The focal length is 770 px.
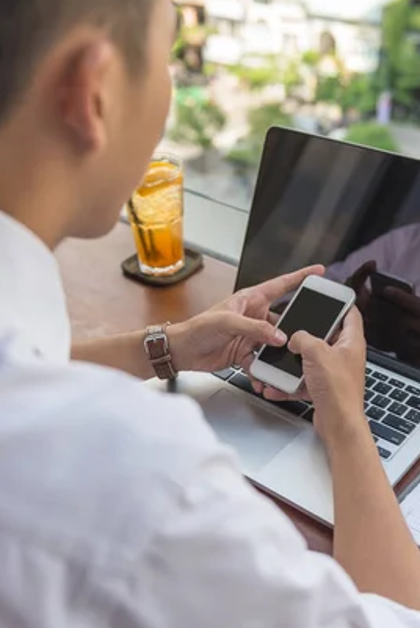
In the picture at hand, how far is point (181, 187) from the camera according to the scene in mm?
1011

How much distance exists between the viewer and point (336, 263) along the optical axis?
2.71 feet

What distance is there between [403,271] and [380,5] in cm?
167

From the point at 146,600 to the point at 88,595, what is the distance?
3cm

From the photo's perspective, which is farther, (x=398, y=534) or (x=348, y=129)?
(x=348, y=129)

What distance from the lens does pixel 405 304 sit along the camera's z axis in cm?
79

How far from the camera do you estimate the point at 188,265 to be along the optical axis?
1015 millimetres

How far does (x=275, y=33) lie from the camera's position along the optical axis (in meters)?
2.27

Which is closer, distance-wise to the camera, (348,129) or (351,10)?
(348,129)

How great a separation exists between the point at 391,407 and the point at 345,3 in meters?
1.86

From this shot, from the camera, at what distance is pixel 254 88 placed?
7.23 ft

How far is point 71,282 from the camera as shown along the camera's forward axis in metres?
1.01

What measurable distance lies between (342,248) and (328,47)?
1.74 metres

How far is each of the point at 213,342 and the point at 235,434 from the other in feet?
0.33

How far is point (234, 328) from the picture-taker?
76 centimetres

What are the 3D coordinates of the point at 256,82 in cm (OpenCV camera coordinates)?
(13, -66, 222)

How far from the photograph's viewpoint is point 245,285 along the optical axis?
91cm

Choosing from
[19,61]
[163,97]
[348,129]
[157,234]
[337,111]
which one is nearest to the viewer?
[19,61]

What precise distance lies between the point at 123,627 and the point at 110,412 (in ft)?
0.31

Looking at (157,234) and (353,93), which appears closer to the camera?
(157,234)

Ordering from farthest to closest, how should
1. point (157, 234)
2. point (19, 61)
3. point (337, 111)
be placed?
point (337, 111) → point (157, 234) → point (19, 61)

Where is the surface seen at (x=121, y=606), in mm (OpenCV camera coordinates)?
(-38, 128, 336)

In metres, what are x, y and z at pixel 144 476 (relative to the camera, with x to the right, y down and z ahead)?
(-0.03, 0.07, 0.34)
